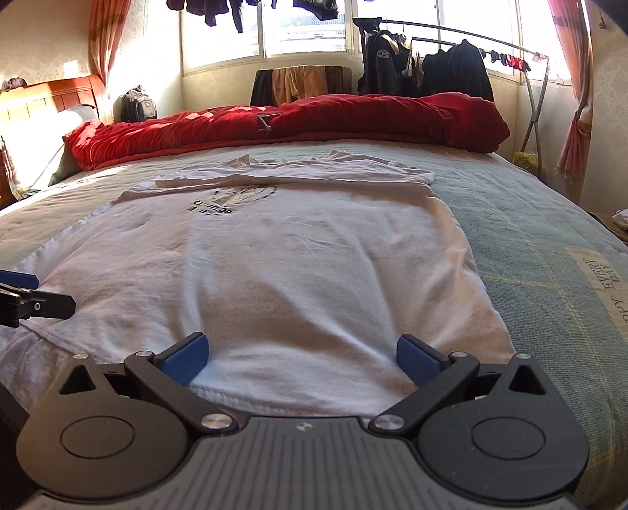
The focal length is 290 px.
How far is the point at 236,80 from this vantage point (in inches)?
85.61

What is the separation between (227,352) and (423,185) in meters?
0.268

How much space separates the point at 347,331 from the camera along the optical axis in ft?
0.490

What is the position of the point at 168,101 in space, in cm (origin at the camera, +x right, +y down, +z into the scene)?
(-121.6, -151.5, 210.5)

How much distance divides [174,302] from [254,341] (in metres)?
0.063

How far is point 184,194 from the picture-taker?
36.1 centimetres

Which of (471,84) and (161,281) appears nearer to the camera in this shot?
(161,281)

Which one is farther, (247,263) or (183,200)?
(183,200)

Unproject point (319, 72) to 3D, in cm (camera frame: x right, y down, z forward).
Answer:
(9.8, -126.6, 156.8)

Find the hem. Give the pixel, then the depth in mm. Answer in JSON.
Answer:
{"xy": [291, 396], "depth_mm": 117}

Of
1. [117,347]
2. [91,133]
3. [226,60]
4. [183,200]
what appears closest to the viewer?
[117,347]

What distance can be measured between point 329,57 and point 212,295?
2.553m

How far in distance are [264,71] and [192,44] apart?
1204 millimetres

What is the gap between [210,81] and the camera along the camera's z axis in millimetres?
2200

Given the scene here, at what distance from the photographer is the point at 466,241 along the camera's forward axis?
20.4cm

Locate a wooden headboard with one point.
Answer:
(51, 98)

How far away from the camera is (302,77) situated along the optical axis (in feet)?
5.198

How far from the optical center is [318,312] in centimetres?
16.2

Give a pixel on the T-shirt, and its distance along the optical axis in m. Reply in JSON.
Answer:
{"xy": [298, 259], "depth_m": 0.205}

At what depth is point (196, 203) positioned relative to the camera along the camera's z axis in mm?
320
